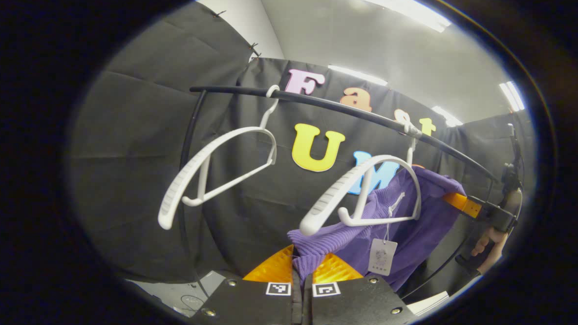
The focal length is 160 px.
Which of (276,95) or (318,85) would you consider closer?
(276,95)

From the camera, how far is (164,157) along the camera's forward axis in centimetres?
65.5

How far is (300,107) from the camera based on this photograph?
39.23 inches

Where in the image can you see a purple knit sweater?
[406,226]

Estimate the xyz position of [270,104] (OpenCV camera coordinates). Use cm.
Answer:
(-12.8, -44.9, 100.1)

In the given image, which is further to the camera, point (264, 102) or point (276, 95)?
point (264, 102)

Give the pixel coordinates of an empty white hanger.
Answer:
(215, 172)

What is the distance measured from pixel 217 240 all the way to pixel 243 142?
82.6 centimetres

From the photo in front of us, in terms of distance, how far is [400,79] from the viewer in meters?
1.85

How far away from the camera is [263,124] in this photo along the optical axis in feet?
0.88

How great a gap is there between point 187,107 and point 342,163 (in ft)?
3.38

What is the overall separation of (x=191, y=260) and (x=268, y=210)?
79.5 cm

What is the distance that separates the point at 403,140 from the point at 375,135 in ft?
0.88

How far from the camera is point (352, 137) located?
3.157 feet

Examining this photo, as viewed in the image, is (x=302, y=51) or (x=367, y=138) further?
(x=302, y=51)

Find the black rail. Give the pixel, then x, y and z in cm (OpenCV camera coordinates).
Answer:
(337, 108), at (8.4, -10.8, 24.9)

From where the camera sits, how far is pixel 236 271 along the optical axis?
91.0 centimetres

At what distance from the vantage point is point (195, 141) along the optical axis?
83.6cm

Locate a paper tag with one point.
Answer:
(381, 256)

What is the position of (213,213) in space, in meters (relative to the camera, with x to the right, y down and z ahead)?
(-0.531, 0.395, 0.942)

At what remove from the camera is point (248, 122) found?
3.162 feet
